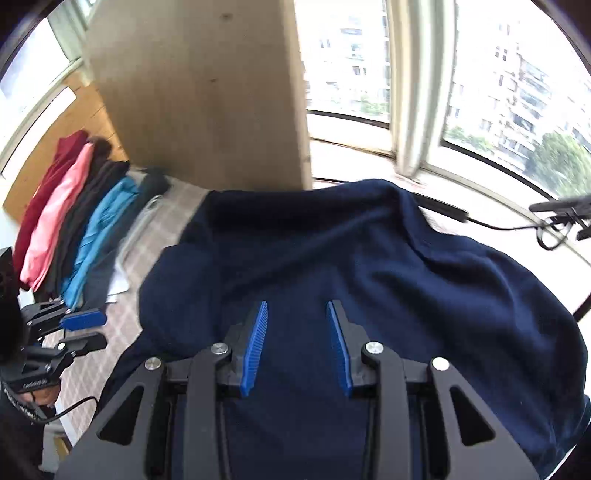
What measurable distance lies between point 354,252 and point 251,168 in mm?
134

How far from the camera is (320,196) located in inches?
8.53

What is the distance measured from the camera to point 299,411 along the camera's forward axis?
0.162 metres

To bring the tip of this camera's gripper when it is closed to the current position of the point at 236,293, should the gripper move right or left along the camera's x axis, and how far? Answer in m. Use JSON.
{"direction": "left", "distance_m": 0.060}

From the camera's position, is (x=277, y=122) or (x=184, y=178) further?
(x=184, y=178)

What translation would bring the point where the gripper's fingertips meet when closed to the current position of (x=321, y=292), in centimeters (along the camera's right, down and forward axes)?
(2.3, 0.6, 8.0)

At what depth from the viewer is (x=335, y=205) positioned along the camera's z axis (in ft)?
0.722

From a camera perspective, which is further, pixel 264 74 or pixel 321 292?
pixel 321 292

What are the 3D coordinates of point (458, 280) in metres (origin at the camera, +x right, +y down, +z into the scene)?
(0.162, 0.033, 0.185)

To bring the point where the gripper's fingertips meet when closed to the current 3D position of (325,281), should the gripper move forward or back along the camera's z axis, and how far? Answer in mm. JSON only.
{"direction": "forward", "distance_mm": 84}

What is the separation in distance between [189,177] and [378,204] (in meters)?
0.266

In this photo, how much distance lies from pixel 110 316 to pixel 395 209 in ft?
1.373

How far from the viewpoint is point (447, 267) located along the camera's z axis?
18.9cm

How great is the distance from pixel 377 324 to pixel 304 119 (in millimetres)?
181

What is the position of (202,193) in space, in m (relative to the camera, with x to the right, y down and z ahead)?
(-0.138, -0.079, 0.309)

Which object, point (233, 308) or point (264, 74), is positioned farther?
point (233, 308)

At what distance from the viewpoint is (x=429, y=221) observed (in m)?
0.220

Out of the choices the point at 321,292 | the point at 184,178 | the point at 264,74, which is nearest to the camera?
the point at 264,74

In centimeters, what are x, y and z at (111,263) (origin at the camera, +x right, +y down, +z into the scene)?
(-27.3, 2.5, 25.4)

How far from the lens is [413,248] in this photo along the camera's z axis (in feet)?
0.687

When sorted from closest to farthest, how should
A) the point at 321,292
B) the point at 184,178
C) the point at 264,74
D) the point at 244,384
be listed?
the point at 244,384 → the point at 264,74 → the point at 321,292 → the point at 184,178

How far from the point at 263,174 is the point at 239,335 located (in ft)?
0.565

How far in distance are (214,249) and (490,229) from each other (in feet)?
1.108

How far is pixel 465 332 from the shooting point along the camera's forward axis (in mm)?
156

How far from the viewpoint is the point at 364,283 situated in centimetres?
20.3

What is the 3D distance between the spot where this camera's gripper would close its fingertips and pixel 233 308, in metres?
0.108

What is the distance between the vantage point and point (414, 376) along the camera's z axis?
63 mm
